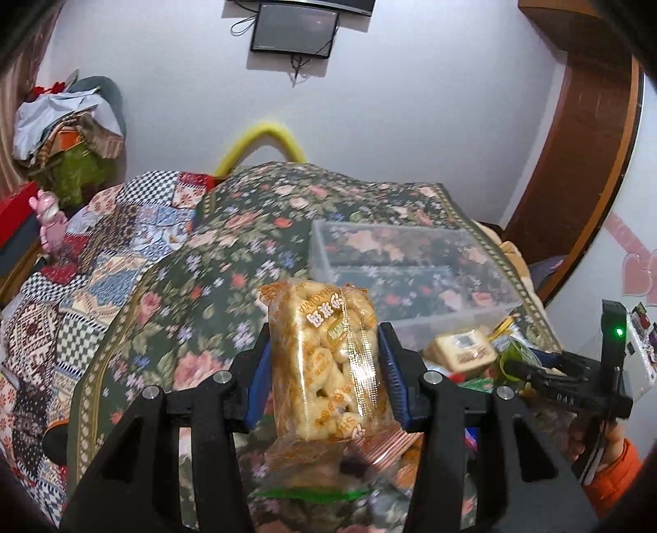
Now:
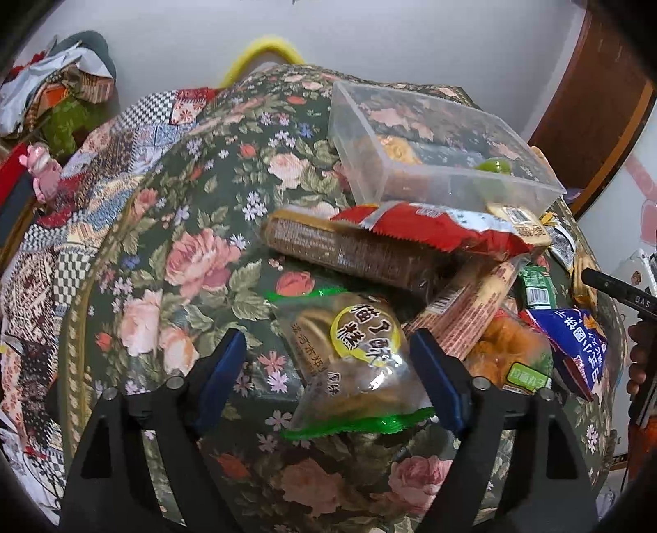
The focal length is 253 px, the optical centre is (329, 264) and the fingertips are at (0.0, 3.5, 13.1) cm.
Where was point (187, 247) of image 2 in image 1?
[190, 365]
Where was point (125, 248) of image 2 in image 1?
[134, 346]
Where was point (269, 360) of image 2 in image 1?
[253, 455]
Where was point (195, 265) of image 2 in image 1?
[197, 380]
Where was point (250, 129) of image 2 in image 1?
[241, 257]
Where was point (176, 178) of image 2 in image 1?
[178, 291]
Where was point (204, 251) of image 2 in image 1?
[203, 370]
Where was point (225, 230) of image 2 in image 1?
[220, 354]
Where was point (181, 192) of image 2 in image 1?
[182, 308]
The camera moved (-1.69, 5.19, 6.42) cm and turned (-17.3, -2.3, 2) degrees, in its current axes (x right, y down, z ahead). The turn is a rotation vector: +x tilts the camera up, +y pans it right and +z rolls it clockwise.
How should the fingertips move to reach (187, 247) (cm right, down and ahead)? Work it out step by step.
Match in image 1: (190, 365)
Lens distortion: too large to triangulate
Depth: about 18.1 cm
Right of the camera: about -11.5 cm
Down from the camera: about -1.4 cm
Offset = (right, down, depth) - fingertips = (-11.5, -1.4, 18.1) - (0.0, 3.5, 13.1) = (-11.5, -4.9, 5.0) cm
Between the fingers? no
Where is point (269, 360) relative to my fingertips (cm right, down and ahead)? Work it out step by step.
Match in image 1: (253, 455)
Lens distortion: too large to triangulate
Depth: about 14.5 cm
Right of the camera: about -3.7 cm
Down from the camera: about 5.9 cm
Offset = (right, down, depth) - fingertips = (-3.7, 5.9, 14.5) - (0.0, 3.5, 13.1) = (-3.7, 2.4, 1.4) cm
Between the fingers? no
